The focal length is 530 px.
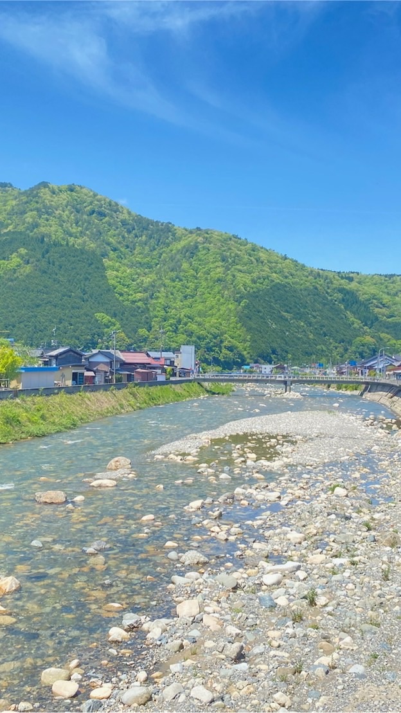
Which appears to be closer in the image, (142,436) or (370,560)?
(370,560)

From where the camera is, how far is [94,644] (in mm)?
8414

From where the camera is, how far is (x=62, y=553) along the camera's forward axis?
12.3 m

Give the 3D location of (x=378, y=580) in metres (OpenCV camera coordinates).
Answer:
(3.47, 4.36, 10.23)

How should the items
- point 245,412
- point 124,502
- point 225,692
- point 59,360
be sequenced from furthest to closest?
1. point 59,360
2. point 245,412
3. point 124,502
4. point 225,692

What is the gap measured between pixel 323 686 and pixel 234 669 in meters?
1.25

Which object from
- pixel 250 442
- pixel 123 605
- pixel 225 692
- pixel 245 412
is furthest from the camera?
pixel 245 412

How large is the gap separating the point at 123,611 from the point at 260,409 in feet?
169

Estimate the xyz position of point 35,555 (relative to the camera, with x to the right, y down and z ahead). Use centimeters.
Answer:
(-384, 463, 1224)

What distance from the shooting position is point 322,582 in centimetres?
1027

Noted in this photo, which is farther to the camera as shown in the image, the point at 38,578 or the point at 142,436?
the point at 142,436

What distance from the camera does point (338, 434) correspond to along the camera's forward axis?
121ft

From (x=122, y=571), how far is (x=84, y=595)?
1301mm

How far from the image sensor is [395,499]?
56.8 ft

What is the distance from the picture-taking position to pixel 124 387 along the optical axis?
5891 centimetres

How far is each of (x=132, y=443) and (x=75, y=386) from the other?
738 inches

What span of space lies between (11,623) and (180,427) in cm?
3072

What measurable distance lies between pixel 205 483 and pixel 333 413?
3626 centimetres

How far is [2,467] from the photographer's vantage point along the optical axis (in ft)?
73.5

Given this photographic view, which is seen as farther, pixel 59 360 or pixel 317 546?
pixel 59 360

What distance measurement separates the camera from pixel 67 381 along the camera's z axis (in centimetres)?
6594

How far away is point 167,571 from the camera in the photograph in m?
11.4

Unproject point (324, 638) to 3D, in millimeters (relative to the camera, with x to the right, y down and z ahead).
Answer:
(1929, 4400, 8188)
